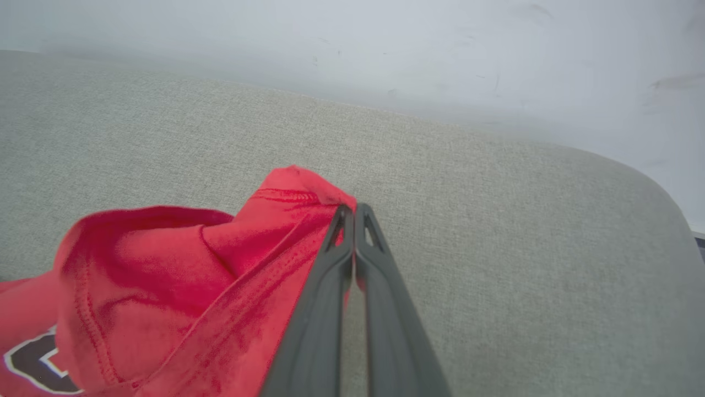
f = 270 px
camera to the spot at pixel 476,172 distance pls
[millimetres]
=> 266 mm, roughly.
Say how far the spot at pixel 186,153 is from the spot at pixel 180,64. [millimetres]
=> I get 345 mm.
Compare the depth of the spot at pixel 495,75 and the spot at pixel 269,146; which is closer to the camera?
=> The spot at pixel 269,146, I think.
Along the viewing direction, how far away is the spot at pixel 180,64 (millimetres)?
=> I'd say 488 mm.
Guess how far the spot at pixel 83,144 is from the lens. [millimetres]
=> Depth: 257 mm.
